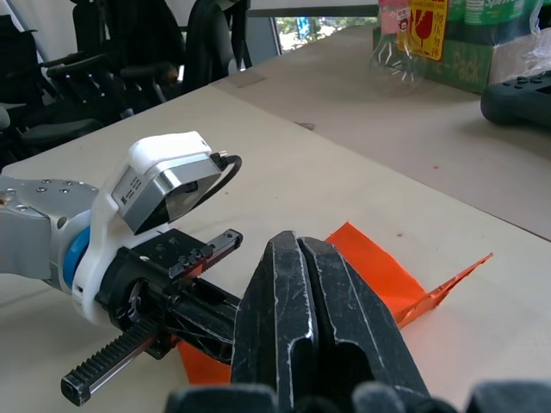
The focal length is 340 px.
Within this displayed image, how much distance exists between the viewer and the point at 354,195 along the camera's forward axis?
11.36 inches

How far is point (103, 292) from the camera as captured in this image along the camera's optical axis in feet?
0.550

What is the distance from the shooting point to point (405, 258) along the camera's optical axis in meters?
0.223

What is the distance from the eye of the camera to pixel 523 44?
0.349 m

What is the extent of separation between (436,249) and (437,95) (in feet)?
0.818

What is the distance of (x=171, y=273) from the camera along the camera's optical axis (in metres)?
0.160

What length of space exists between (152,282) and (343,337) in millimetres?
125

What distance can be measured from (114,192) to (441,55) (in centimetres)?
40.3

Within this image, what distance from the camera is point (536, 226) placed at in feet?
0.724

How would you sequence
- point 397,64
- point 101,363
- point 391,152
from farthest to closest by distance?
point 397,64 → point 391,152 → point 101,363

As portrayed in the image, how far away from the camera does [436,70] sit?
41.2 cm

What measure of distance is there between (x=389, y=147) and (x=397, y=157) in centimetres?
1.9

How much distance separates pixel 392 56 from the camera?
0.447 meters

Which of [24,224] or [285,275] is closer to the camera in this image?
[285,275]

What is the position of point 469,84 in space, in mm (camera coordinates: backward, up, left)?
(-381, 139, -222)

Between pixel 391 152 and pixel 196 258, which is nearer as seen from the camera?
pixel 196 258

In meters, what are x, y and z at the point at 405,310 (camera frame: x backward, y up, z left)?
(-0.185, -0.058, -0.072)

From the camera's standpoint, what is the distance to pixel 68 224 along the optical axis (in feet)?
0.575

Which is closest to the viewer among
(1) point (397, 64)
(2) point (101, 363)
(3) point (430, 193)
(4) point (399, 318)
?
(2) point (101, 363)

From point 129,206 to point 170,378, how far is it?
0.111m

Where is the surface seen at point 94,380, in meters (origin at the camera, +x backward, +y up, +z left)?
(-0.138, -0.073, 0.075)

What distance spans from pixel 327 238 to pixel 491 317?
0.110 m

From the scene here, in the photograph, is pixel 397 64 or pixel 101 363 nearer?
pixel 101 363
